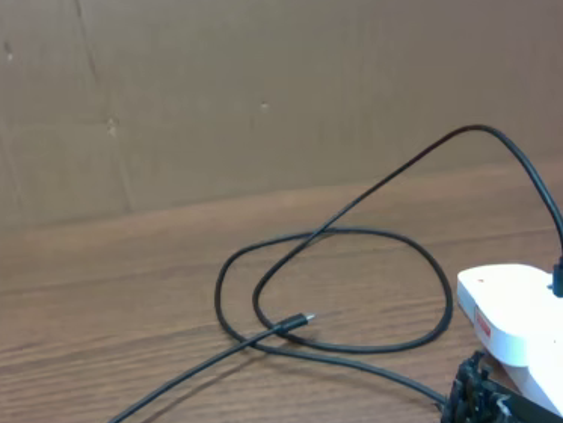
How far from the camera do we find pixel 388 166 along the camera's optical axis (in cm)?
62.9

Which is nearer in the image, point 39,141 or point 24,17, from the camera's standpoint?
point 24,17

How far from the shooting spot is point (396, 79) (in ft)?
1.91

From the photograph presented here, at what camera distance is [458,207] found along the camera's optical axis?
0.53m

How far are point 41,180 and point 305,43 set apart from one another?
0.38 metres

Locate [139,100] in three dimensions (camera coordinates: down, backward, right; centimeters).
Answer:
(-13.4, -57.4, -17.1)

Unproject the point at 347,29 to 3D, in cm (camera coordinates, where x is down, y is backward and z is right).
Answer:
(-20.1, -55.7, 7.1)

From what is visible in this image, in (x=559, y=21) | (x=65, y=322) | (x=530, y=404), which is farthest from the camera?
(x=559, y=21)

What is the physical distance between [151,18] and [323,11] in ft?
0.63

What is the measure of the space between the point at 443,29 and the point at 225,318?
0.40m

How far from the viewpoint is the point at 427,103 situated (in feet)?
1.96

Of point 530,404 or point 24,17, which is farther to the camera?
point 24,17

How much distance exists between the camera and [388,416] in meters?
0.31

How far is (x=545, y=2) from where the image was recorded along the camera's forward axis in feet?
1.83

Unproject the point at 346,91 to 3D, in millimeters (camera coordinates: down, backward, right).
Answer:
(-139, -585, 73)

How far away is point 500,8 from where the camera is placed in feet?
1.83

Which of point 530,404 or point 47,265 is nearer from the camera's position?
point 530,404

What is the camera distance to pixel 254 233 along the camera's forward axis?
0.54 m

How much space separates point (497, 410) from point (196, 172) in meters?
0.56

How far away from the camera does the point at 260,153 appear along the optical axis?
0.61 meters

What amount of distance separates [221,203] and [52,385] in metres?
0.32

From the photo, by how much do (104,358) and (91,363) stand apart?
0.01 metres

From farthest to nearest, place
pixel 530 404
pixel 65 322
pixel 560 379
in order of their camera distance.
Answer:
pixel 65 322 > pixel 560 379 > pixel 530 404
